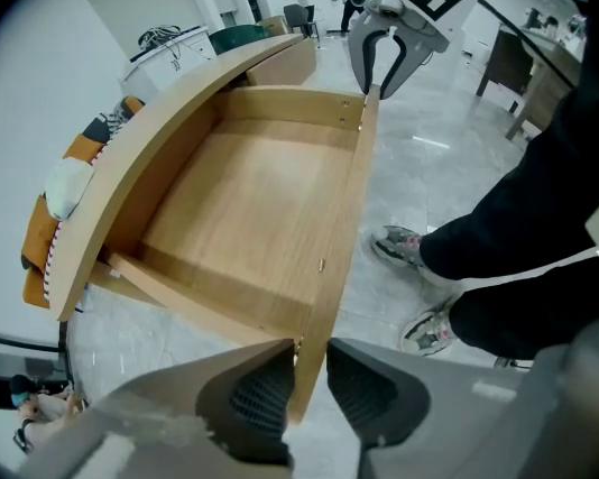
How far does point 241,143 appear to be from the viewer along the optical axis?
0.772 ft

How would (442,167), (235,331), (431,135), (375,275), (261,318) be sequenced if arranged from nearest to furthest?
(235,331)
(261,318)
(375,275)
(442,167)
(431,135)

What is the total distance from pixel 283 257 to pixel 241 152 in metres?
0.172

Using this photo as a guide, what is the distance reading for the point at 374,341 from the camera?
1.233 ft

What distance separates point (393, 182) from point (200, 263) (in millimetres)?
643

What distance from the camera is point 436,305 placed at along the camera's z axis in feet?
1.226

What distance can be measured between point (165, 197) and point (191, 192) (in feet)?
0.154

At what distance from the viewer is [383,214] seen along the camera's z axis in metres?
0.520

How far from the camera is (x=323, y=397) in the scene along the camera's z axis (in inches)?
13.12

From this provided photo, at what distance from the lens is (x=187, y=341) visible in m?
0.484

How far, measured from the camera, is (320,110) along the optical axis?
245mm

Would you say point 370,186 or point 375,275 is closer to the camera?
point 375,275

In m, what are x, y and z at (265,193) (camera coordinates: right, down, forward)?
(-0.040, -0.055, 0.197)

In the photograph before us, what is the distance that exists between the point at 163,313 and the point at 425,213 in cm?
105.6

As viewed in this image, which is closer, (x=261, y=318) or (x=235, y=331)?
(x=235, y=331)

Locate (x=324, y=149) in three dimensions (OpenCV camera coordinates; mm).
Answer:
(33, -123, 217)

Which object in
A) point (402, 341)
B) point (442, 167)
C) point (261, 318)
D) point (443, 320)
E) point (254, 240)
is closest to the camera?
point (261, 318)

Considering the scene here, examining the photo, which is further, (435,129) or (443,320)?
(435,129)

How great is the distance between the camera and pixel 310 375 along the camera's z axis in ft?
0.293

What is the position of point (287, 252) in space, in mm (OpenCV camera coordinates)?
(-12, 13, 167)

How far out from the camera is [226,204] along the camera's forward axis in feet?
0.642

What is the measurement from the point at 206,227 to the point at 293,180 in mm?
117

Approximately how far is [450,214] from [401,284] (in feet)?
1.062
